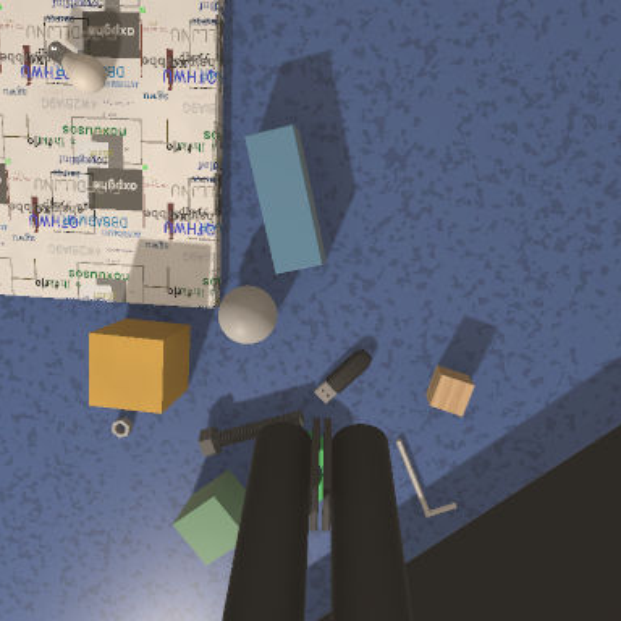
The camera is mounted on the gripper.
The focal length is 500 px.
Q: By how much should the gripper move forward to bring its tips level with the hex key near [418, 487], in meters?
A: 0.183 meters
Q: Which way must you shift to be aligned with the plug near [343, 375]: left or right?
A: right
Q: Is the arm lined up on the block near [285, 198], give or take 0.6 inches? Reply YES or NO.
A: NO
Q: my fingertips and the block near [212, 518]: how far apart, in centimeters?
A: 28.7 centimeters
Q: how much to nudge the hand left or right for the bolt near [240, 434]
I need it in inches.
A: 2.5 inches left
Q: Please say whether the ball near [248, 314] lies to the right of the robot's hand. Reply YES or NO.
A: NO
